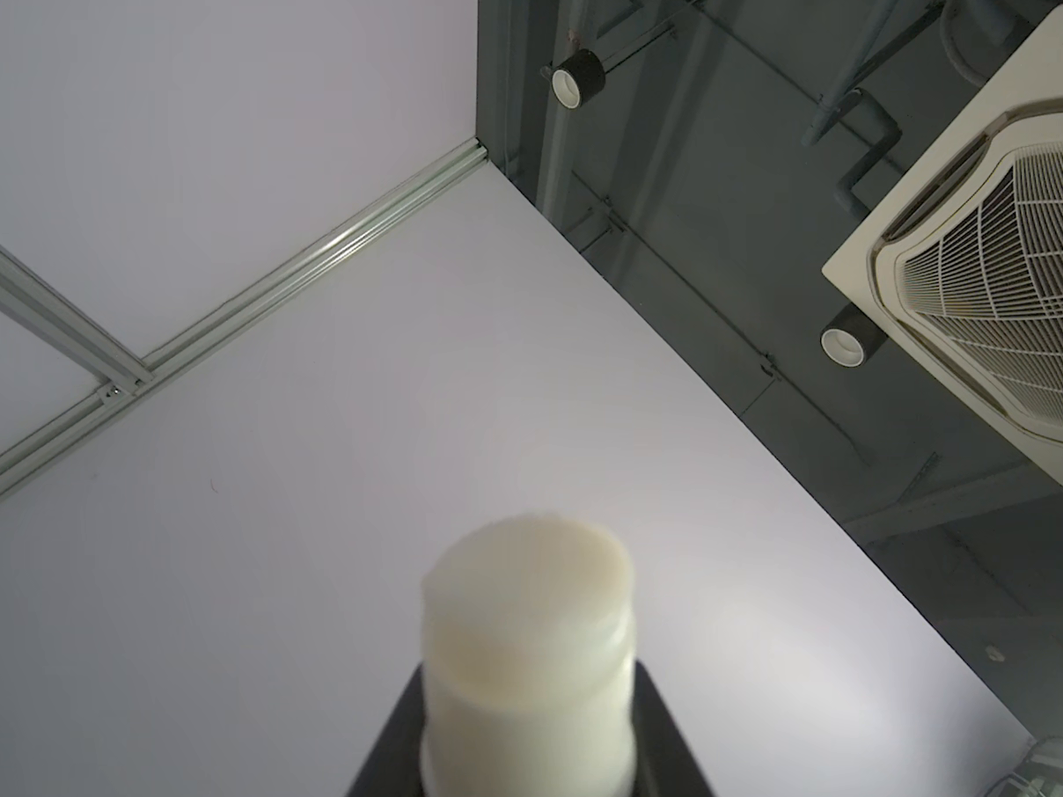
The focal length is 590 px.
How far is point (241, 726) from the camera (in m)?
0.63
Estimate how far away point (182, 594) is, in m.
0.68
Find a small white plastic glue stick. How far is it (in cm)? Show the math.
Location: (528, 604)
Endpoints: (426, 704), (630, 704)
Size in pixels = 630 - 426 = 204 px
True size ~ 2.3 cm
Distance = focal length * true size / size in pixels = 590 * 2.3 / 204 = 6.7 cm
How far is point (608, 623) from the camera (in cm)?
6.4
